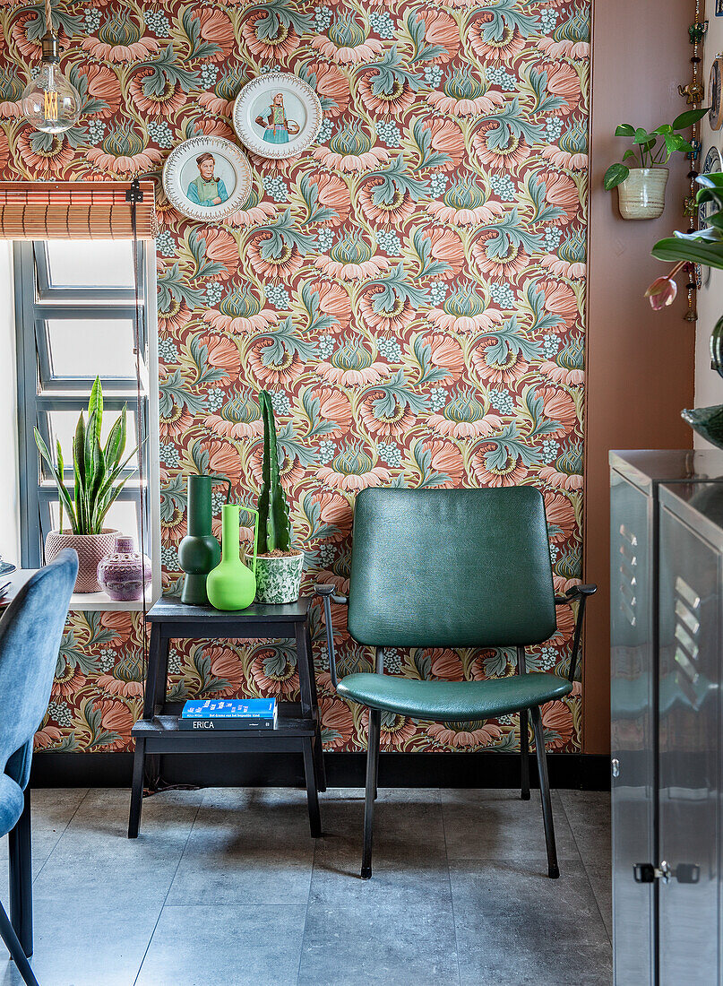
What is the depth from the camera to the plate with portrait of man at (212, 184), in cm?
299.6
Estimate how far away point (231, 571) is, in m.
2.824
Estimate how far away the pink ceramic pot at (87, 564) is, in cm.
327.3
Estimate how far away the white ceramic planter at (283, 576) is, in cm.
289.6
